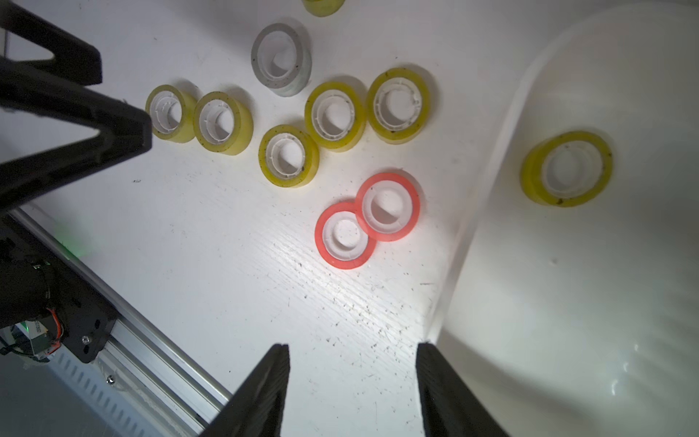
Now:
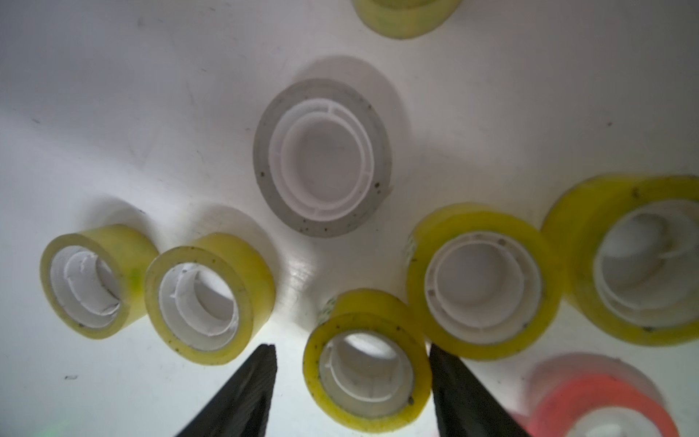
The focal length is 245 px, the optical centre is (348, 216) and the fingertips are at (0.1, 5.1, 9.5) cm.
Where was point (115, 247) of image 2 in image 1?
[184, 95]
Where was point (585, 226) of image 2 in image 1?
[372, 88]
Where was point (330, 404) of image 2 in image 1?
[268, 172]
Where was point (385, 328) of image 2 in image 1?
[295, 132]
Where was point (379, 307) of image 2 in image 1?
[294, 124]
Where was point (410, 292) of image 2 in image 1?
[305, 115]
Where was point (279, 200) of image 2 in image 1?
[258, 71]
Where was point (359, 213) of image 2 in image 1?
[289, 78]
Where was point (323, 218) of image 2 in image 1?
[275, 80]
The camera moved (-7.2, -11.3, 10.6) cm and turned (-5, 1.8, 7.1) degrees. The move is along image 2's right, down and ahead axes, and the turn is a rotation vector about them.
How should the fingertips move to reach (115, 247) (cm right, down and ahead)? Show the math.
Match in image 1: (184, 95)
Lens distortion: small, but non-square pixels can throw off triangulation
Estimated depth ≈ 10.0 cm
Right of the camera = (x − centre x) × depth ÷ focal length = (115 − 348) × 10.0 ÷ 245 = -9.5 cm
Down from the camera = (y − centre y) × depth ÷ focal length = (247 − 216) × 10.0 ÷ 245 = 1.3 cm
From the fingertips = (right, down, depth) − fingertips = (-9.5, 1.3, 10.0) − (0.1, 5.1, 9.5) = (-9.6, -3.8, 0.5) cm
If I closed now, would that point be between the fingertips? no
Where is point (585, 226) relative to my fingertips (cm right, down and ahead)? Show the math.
Match in image 1: (372, 88)
Lens distortion: small
With the camera's turn undone = (372, 88) rotated by (5, -1.8, -7.1) degrees = (347, 58)
Disparity in x = 347 − 585 = -238 px
Pixels from centre = 347 − 348 = -1 px
Depth = (focal length × move right − pixels from centre × move ahead) ÷ disparity = (245 × (-7.2) − (-1) × 10.6) ÷ (-238) = (-1764 − (-10.6)) ÷ (-238) = -1753.4 ÷ (-238) = 7.4 cm
Right of the camera = (x − centre x) × depth ÷ focal length = (585 − 348) × 7.4 ÷ 245 = 7.2 cm
Down from the camera = (y − centre y) × depth ÷ focal length = (226 − 216) × 7.4 ÷ 245 = 0.3 cm
From the fingertips = (right, down, depth) − fingertips = (7.2, 0.3, 7.4) − (0.1, 5.1, 9.5) = (7.1, -4.8, -2.1) cm
If I closed now, would that point be between the fingertips? no
